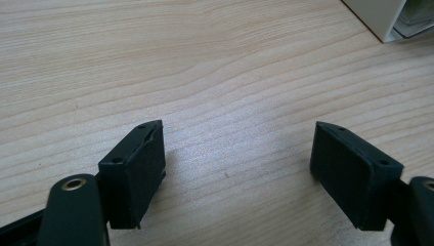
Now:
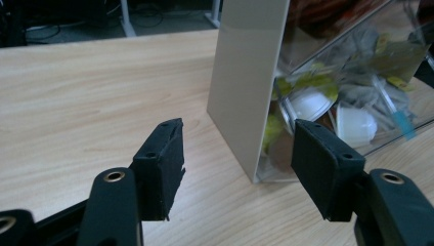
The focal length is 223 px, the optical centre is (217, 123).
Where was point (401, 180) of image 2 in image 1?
on the gripper
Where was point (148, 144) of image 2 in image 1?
on the gripper
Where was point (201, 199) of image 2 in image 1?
[294, 54]
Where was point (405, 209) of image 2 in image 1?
on the gripper
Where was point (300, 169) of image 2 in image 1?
on the gripper
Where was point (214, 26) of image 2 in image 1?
out of view
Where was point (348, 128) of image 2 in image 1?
out of view
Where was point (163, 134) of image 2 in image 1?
on the gripper
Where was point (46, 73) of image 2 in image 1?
out of view
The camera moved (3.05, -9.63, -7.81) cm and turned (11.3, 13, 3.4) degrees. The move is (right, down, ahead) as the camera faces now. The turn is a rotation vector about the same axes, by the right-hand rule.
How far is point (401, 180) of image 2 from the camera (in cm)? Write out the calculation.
Same point in image 1: it moves with the camera, so can't triangulate
Depth by eye ≈ 6.2 cm
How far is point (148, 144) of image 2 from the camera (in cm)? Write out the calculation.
Same point in image 1: it moves with the camera, so can't triangulate
Depth by eye ≈ 7.9 cm
